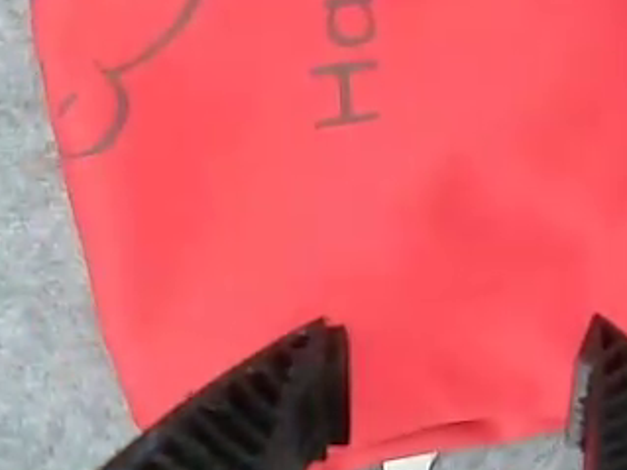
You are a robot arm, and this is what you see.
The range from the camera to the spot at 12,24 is 246mm.
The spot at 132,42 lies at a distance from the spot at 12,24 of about 43mm.
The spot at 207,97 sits 222mm from the camera.
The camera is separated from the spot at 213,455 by 106mm.
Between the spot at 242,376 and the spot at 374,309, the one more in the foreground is the spot at 242,376.
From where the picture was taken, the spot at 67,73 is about 225mm away.
